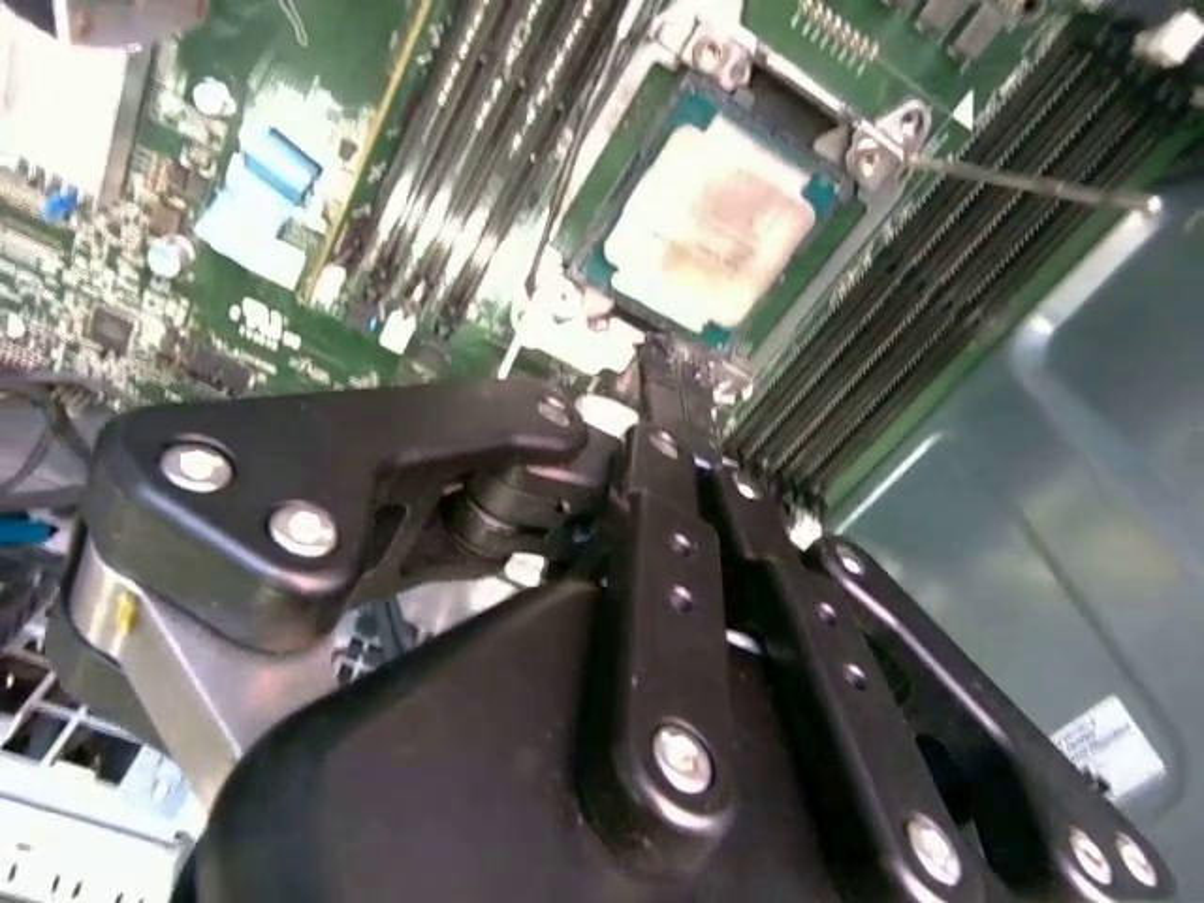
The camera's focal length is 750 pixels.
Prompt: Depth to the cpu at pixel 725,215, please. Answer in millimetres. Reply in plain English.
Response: The distance between the lens and the cpu at pixel 725,215 is 185 mm.

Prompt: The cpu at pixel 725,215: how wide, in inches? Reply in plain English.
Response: A gripper closing on the cpu at pixel 725,215 needs an opening of about 1.7 in.

